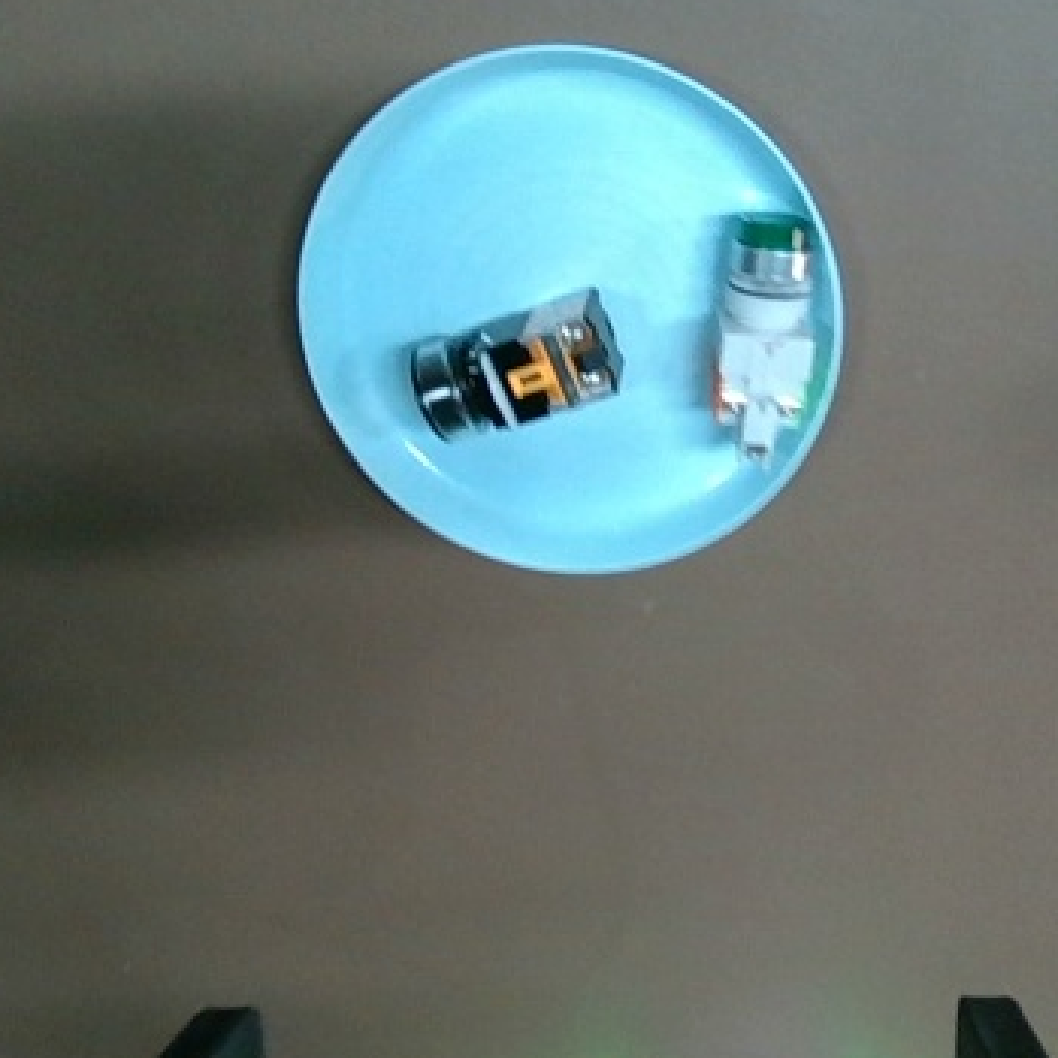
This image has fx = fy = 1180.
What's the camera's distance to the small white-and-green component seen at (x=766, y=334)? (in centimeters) Its depth is about 38.5 centimeters.
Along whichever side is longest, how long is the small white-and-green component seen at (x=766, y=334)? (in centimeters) My estimate is 7.9 centimeters.
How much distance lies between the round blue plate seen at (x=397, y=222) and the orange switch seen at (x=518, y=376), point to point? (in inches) I get 2.7 inches.
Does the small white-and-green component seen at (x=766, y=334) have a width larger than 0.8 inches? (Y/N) Y
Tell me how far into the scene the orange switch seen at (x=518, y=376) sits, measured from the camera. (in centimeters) Estimated at 39.0 centimeters.
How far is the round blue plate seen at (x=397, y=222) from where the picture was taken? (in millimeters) 395 millimeters, roughly.
